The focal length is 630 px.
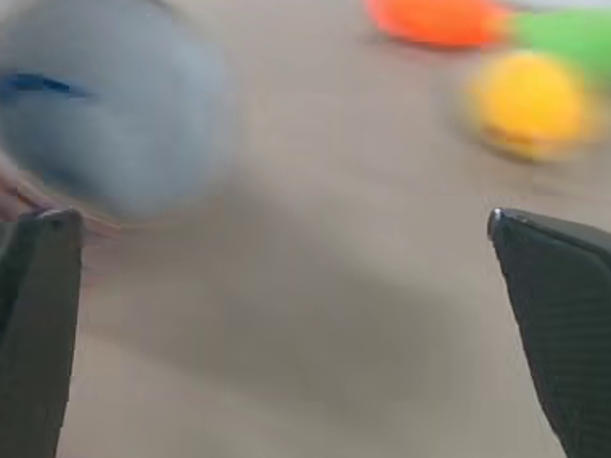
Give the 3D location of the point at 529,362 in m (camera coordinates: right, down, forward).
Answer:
(0.033, 0.019, 0.099)

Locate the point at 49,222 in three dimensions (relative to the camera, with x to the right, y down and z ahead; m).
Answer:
(-0.034, -0.001, 0.081)

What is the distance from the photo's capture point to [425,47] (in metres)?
0.500

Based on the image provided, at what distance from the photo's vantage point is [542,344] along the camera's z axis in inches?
3.70

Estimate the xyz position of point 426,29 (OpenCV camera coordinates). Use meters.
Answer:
(0.094, -0.156, 0.496)

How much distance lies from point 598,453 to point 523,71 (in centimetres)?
30.0

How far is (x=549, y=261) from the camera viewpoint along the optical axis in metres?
0.091

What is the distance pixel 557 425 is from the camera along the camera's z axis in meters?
0.091

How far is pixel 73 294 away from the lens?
0.093m

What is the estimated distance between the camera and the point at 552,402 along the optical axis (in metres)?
0.092

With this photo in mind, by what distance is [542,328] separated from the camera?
94mm

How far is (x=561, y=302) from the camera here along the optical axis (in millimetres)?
88

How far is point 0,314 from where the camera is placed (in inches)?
2.50

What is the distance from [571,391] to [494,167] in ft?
0.904
